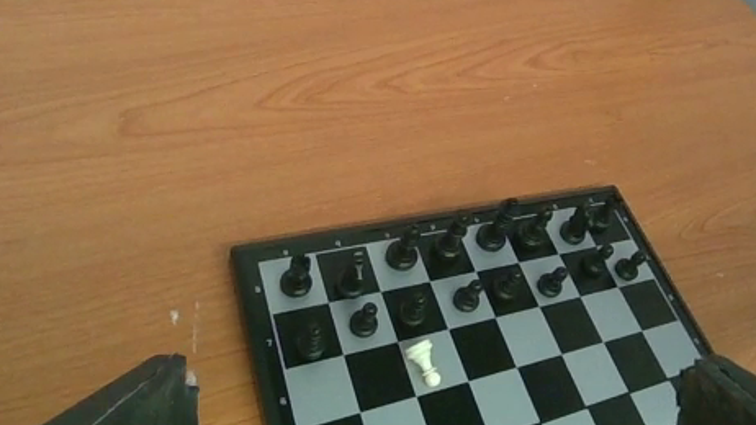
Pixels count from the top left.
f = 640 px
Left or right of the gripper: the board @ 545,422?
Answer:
Right.
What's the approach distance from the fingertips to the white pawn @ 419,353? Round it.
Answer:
20 centimetres.
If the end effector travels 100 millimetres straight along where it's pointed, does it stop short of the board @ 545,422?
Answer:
Yes.
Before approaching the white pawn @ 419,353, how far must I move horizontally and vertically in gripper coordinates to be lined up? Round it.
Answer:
1 centimetre to the left; 17 centimetres down.
